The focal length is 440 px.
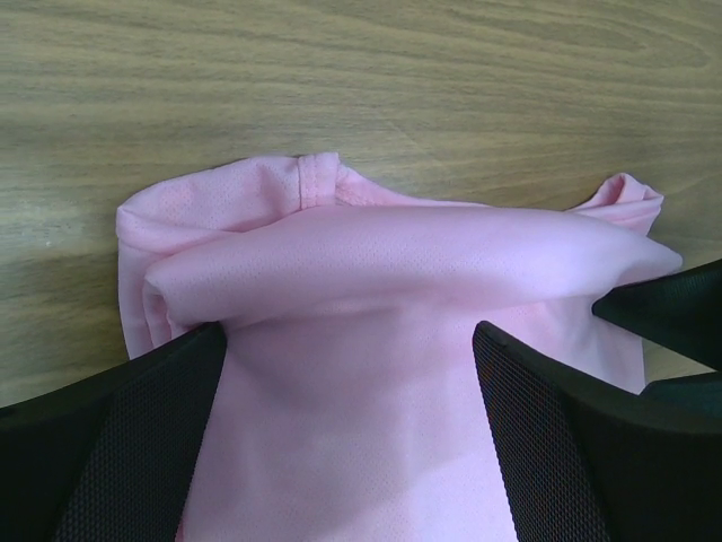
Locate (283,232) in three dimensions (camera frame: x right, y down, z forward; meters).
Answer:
(-0.025, -0.014, 0.137)

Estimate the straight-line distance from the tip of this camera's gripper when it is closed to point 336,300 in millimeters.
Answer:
11

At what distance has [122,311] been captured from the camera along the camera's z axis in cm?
13.7

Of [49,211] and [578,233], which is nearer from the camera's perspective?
[49,211]

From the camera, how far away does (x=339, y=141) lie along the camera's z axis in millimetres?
166

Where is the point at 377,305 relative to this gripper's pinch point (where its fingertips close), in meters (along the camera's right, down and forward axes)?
(0.011, -0.008, 0.012)

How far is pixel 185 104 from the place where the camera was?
14.1cm

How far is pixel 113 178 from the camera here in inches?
5.30

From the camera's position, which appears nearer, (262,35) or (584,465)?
(584,465)

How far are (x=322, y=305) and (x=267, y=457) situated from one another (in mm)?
54

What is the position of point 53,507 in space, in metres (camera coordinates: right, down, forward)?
(-0.050, 0.037, 0.070)

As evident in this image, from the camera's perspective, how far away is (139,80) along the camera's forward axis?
13.4 cm

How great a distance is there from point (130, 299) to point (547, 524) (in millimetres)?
127

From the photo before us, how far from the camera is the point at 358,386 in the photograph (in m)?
0.160

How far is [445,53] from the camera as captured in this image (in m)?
0.182

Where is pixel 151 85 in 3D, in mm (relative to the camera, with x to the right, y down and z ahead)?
(-66, -59, 135)

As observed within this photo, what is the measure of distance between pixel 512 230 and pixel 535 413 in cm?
8.5

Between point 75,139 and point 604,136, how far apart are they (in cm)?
24.1

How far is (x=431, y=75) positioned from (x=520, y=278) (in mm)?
90

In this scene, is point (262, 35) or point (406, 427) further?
point (406, 427)

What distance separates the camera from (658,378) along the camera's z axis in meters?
0.294

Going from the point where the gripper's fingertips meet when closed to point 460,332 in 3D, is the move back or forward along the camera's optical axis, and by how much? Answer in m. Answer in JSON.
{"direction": "forward", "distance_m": 0.032}

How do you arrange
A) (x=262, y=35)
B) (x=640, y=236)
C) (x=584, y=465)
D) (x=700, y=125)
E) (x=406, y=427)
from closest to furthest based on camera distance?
1. (x=584, y=465)
2. (x=262, y=35)
3. (x=406, y=427)
4. (x=640, y=236)
5. (x=700, y=125)

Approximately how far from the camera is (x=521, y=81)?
0.666ft

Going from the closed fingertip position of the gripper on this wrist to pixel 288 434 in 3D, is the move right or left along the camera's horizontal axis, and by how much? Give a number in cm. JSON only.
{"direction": "left", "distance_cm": 2.0}

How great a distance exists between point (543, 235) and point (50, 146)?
0.167 metres

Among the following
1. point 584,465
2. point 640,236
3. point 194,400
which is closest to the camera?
point 584,465
